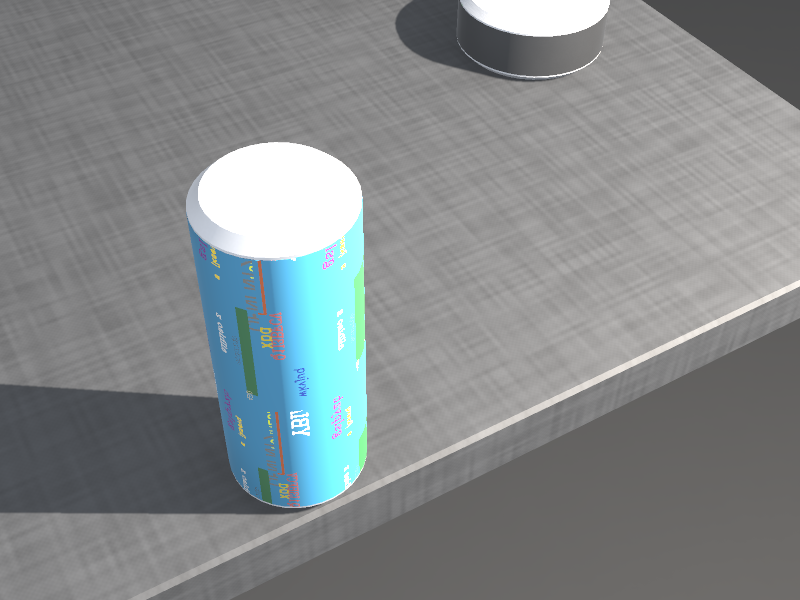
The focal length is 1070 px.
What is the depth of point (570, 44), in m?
0.58
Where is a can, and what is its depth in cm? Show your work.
Position in the image: (284, 317)
Endpoints: (206, 326), (364, 323)
Span in the image = sqrt((364 - 206)^2 + (326 - 323)^2) = 158 px
True span: about 5.1 cm
Depth = focal length * true span / span in the image = 1070 * 5.1 / 158 = 34.5 cm
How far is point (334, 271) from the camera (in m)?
0.32
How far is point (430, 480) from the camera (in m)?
0.42
